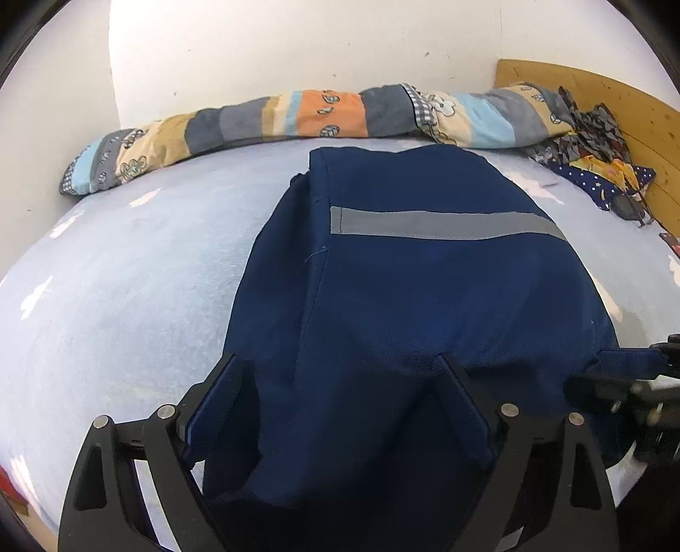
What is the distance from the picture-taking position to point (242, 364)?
11.3 centimetres

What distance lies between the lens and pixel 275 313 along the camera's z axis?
129 millimetres

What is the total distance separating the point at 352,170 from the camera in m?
0.196

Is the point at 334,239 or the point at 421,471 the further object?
the point at 334,239

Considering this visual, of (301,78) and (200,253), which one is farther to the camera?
(301,78)

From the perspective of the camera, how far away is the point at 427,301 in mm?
124

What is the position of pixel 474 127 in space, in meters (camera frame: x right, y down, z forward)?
(0.352, -0.405, 0.518)

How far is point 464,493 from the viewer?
0.242ft

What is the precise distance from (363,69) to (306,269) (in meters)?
1.186

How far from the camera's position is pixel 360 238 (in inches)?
5.75

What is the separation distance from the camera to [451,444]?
88mm

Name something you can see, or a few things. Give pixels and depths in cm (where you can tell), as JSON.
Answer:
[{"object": "patchwork quilt", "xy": [323, 115], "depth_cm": 53.9}, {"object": "wooden headboard", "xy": [616, 98]}]

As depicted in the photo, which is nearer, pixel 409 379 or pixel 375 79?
pixel 409 379

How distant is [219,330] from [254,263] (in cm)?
5.2

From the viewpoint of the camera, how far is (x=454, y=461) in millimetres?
84

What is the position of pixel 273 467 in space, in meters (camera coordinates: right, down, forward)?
(-0.025, 0.071, 0.082)

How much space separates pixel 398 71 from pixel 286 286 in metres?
1.245

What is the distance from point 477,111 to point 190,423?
2.684 ft
